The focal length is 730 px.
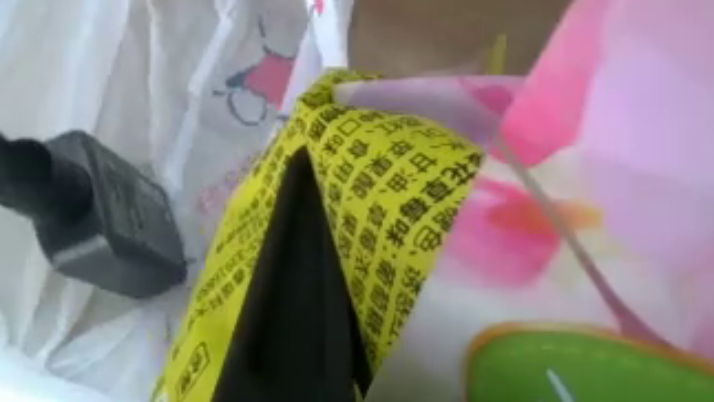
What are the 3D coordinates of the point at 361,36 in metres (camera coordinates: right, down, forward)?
(0.002, -0.101, 0.442)

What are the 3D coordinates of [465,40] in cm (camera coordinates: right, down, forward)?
(6.4, -9.6, 43.4)

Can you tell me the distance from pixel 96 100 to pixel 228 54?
0.084 m

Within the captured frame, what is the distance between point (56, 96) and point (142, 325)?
0.139m

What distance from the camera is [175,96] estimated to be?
42.8cm

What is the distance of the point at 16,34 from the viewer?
0.371 m

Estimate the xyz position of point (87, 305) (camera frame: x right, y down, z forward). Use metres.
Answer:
(-0.154, 0.060, 0.398)

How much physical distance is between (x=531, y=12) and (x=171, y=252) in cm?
25.4

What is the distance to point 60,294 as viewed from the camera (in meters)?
0.397

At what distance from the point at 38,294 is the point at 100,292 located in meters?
0.035

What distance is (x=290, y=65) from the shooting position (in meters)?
0.431

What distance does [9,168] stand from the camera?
0.935 feet

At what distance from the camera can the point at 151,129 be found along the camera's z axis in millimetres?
421

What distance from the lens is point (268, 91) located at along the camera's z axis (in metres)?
0.428

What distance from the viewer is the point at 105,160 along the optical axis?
0.329 meters

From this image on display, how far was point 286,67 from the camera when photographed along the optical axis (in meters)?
0.432
